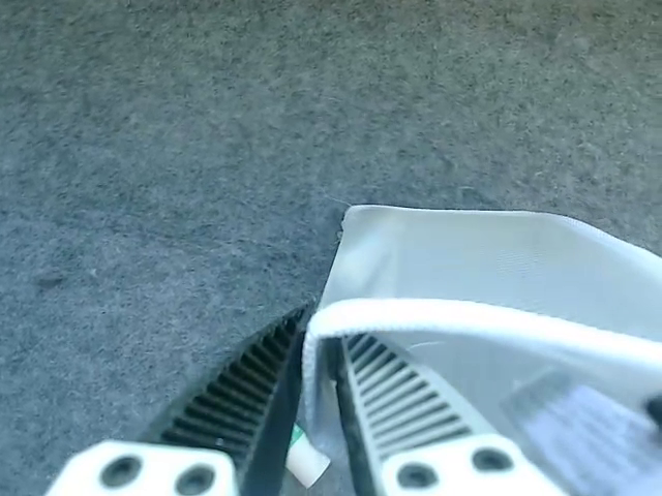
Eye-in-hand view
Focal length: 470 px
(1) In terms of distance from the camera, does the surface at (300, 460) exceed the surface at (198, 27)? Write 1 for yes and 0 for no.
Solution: 0
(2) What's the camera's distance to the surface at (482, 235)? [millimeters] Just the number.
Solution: 271
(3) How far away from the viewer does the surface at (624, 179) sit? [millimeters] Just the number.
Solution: 284
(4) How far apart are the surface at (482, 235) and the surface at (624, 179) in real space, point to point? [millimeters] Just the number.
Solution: 97
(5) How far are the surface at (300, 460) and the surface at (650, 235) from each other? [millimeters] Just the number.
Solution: 239
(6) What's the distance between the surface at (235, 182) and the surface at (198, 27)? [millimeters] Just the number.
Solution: 107
